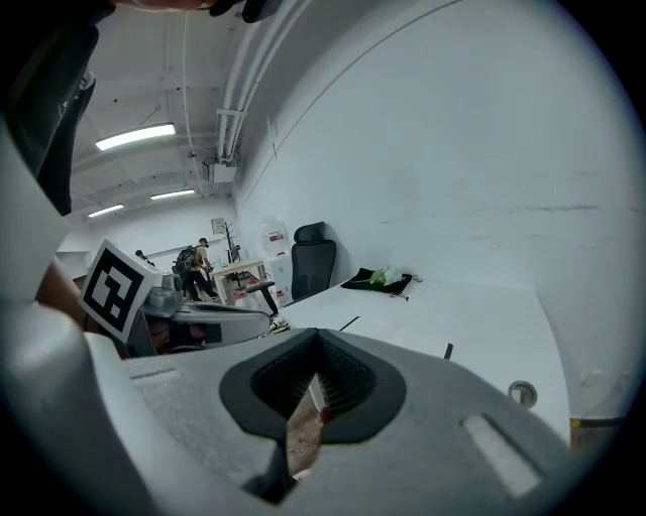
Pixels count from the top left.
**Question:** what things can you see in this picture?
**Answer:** there's a white table with a black item and something green and clear on it, a black office chair, a black and white square marker, ceiling lights, and someone in the background.

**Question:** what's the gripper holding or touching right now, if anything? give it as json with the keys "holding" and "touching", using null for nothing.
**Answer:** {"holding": null, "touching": null}

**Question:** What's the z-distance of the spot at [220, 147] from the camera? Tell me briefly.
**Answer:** Roughly 1.957 meters.

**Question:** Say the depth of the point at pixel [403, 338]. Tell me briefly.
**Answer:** About 0.355 meters from the camera.

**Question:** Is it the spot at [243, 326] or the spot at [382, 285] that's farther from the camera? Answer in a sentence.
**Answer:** The spot at [382, 285], it's more distant.

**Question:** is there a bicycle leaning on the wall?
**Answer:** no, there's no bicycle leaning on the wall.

